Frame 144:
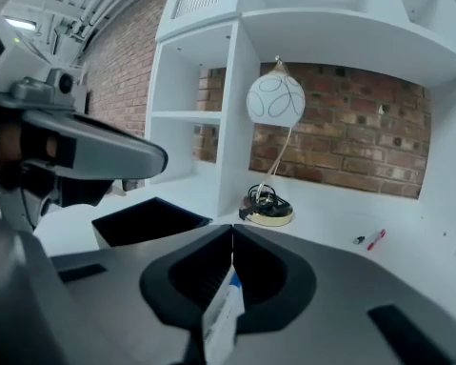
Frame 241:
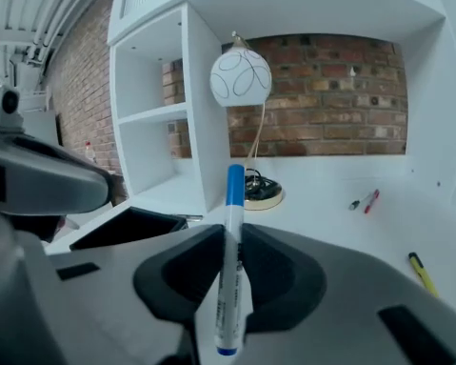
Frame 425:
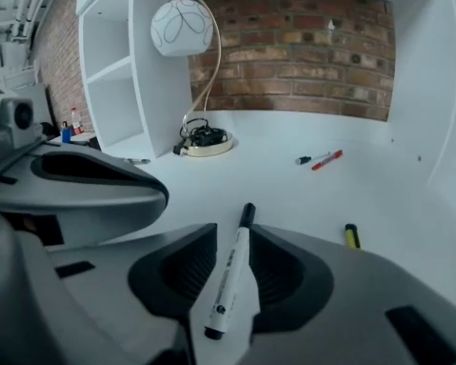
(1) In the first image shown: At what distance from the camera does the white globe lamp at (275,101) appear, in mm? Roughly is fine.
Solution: 232
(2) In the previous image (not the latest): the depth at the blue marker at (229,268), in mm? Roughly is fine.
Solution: 113
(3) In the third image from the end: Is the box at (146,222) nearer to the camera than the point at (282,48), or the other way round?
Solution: box at (146,222)
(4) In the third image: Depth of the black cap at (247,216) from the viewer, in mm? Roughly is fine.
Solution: 178
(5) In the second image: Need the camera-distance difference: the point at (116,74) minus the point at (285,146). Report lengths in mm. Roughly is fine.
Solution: -225
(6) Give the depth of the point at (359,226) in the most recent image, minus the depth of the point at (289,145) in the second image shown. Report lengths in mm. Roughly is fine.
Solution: -359
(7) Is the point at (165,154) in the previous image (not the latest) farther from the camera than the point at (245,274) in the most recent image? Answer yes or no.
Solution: Yes.
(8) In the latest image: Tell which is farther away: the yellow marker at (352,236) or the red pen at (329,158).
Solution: red pen
